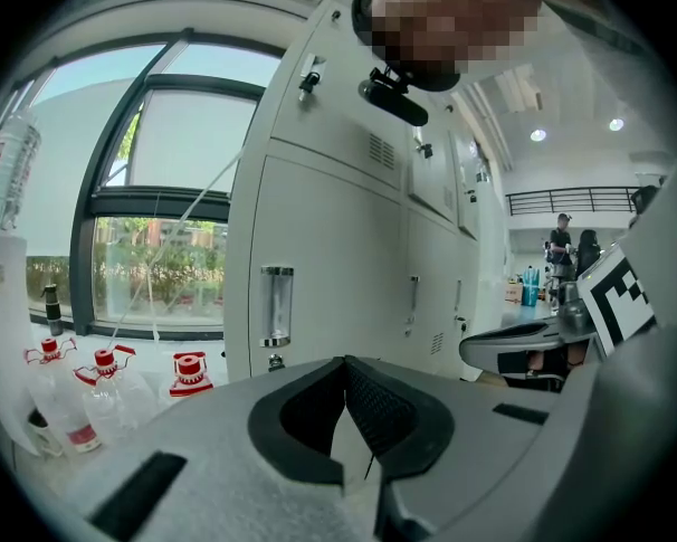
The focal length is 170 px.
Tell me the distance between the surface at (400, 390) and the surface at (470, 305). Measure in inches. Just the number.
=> 29.9
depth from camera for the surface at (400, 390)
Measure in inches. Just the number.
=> 2.5
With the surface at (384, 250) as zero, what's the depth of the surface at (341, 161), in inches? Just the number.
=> -2.3
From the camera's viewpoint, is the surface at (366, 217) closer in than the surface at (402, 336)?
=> yep
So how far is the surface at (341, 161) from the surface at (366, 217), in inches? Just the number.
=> 4.0
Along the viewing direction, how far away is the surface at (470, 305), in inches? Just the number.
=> 23.6
